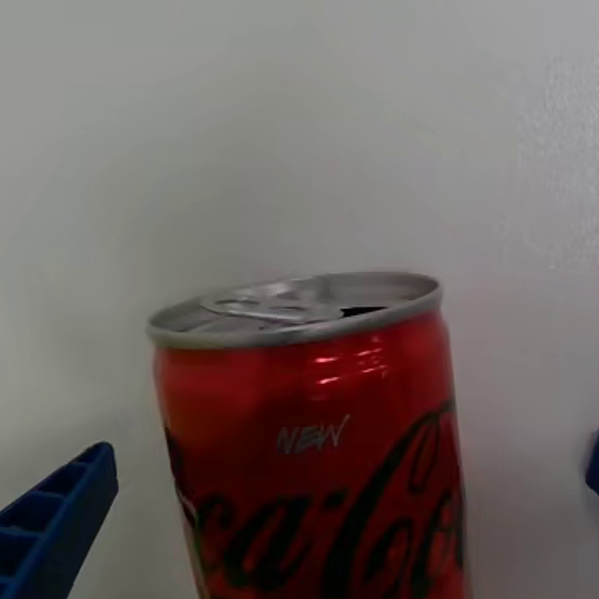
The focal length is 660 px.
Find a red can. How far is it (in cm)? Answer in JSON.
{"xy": [316, 469], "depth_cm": 9.5}
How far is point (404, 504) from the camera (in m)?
0.10
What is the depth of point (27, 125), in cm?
15.5
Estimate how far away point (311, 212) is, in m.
0.14
